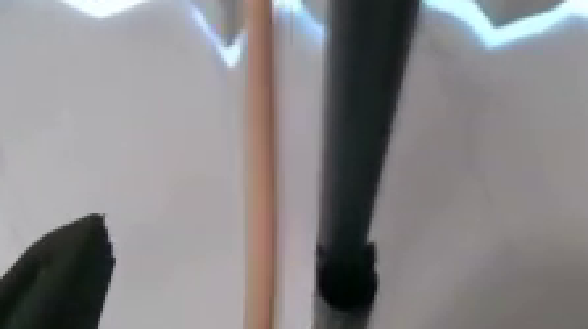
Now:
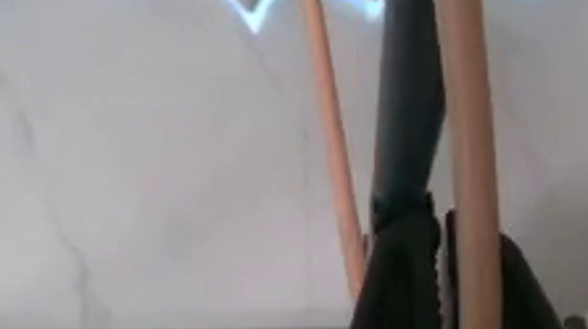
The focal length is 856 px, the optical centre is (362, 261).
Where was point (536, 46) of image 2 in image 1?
[503, 100]
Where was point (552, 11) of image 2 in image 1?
[520, 68]
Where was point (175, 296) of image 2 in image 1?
[132, 322]
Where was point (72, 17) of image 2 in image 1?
[50, 41]
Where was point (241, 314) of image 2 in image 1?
out of view
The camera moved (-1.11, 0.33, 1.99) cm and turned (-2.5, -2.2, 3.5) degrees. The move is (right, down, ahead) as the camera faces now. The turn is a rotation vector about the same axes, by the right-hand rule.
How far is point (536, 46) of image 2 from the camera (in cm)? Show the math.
In image 1: (503, 100)
Lens distortion: small
Without the rotation = (503, 100) rotated by (2.5, 2.2, -3.5) degrees = (527, 50)
Shift in x = 527 - 536 = -9 px, too small to triangulate
Estimated depth ~ 116.5 cm
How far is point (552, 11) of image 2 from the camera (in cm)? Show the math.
In image 1: (520, 68)
Lens distortion: small
Without the rotation = (520, 68) rotated by (2.5, 2.2, -3.5) degrees = (543, 16)
Shift in x = 543 - 552 = -9 px, too small to triangulate
Estimated depth ~ 117.6 cm
